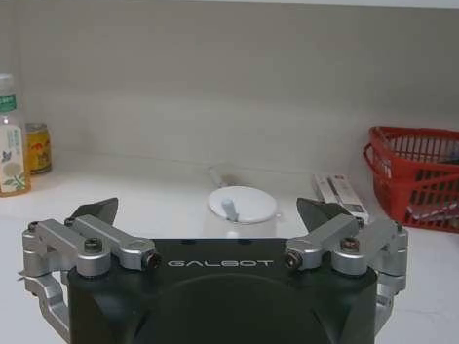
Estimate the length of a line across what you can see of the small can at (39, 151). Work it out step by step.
True size ≈ 9.5 cm
Edge pixels: (37, 123), (41, 172)
Apparent size = √((41 - 37)² + (172 - 123)²) = 49 px
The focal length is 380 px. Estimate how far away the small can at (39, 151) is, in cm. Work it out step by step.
Depth = focal length × true size / apparent size = 380 × 9.5 / 49 = 73.7 cm
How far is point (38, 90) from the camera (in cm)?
83.4
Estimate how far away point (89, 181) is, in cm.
71.8
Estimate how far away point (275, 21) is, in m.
0.700
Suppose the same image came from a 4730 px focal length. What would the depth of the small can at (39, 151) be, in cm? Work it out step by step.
Depth = focal length × true size / apparent size = 4730 × 9.5 / 49 = 917.0 cm
